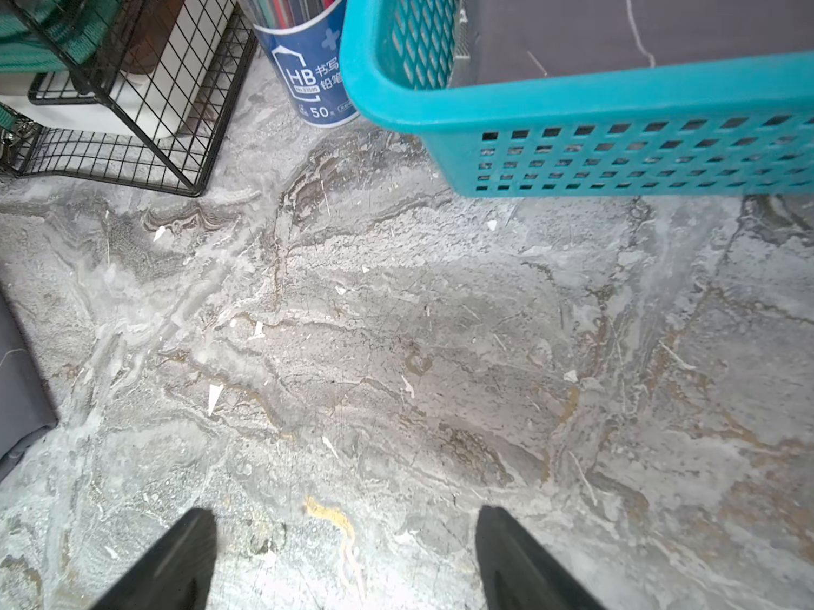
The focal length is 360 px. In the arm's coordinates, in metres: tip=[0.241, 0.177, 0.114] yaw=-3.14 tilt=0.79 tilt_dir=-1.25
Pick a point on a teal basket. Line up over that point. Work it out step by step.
Teal basket: pixel (637, 100)
Spot straight below the gripper: (418, 479)
Offset right in the picture ≈ 0.081 m
Offset up in the picture ≈ 0.109 m
Picture right, in the arm's axes = (cos(yaw), sin(yaw)) = (cos(-3.14), sin(-3.14)) = (-1.000, -0.002)
Picture up, in the arm's axes = (-sin(yaw), cos(yaw)) = (0.002, -1.000)
Move = offset right × picture right + offset up × picture up = 0.081 × (-1.000, -0.002) + 0.109 × (0.002, -1.000) = (-0.081, -0.109) m
Goal = tip + move = (0.241, 0.177) + (-0.081, -0.109) = (0.160, 0.068) m
Length of the move = √((-0.081)² + (-0.109)²) = 0.136 m
Already lined up (within 0.02 m)? 0.136 ≥ 0.02, so no
